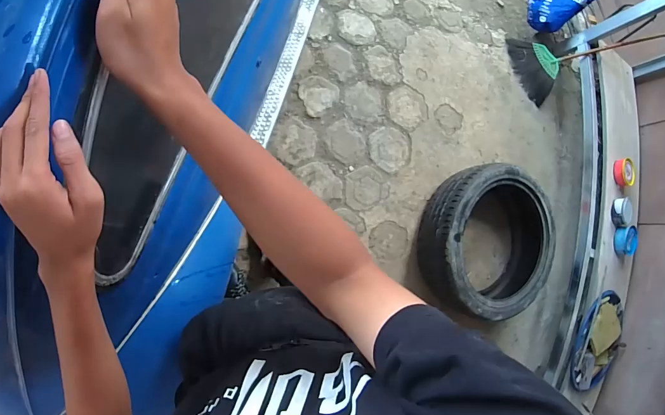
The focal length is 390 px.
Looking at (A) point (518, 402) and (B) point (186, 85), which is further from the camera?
(B) point (186, 85)

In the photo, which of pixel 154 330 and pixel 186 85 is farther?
pixel 154 330

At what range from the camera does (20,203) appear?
0.197 meters

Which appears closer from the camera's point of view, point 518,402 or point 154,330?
point 518,402

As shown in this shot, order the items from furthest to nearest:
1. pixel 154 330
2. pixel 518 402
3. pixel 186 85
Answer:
pixel 154 330 → pixel 186 85 → pixel 518 402

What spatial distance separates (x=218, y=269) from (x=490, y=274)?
1.363m

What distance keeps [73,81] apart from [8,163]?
0.099m

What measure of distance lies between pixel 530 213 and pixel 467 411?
1561 millimetres

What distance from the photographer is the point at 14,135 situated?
0.197 meters

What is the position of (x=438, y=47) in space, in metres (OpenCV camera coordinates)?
(0.531, -0.726, 1.675)

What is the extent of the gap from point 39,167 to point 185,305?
0.558m

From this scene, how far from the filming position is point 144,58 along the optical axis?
0.242 metres

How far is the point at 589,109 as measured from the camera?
1.578m

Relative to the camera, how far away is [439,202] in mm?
1495

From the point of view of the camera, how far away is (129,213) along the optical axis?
18.87 inches

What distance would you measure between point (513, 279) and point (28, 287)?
5.899 ft

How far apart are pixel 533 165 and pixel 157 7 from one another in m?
1.921

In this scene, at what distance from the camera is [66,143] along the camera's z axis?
216 millimetres

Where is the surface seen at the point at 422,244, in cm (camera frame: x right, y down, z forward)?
(36.6, 14.6, 153.3)

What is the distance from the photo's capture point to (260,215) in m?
0.314

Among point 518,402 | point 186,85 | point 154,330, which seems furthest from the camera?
point 154,330

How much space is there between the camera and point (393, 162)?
62.39 inches

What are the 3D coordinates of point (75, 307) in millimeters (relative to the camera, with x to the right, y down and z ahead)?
(-205, 87, 261)
